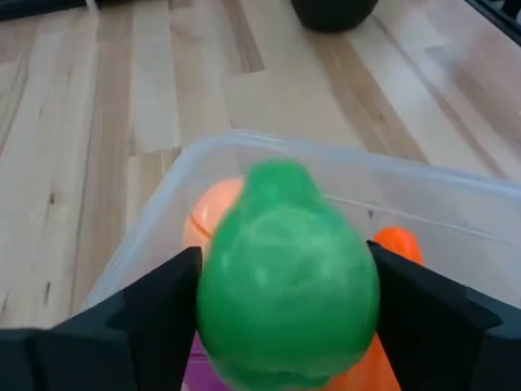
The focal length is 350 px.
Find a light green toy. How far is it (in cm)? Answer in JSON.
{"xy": [288, 293], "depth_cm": 7.1}
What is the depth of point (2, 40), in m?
0.425
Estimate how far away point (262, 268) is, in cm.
7.2
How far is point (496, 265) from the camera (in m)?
0.202
